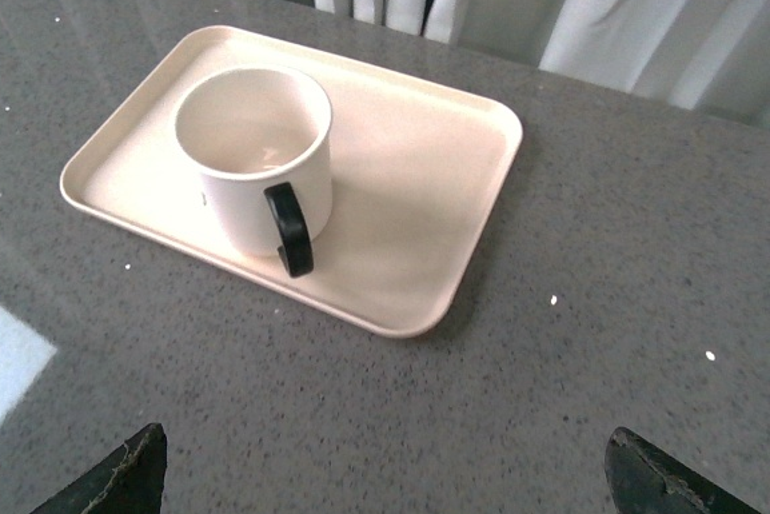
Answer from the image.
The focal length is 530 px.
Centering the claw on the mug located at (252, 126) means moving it seven centimetres left and zero centimetres up.
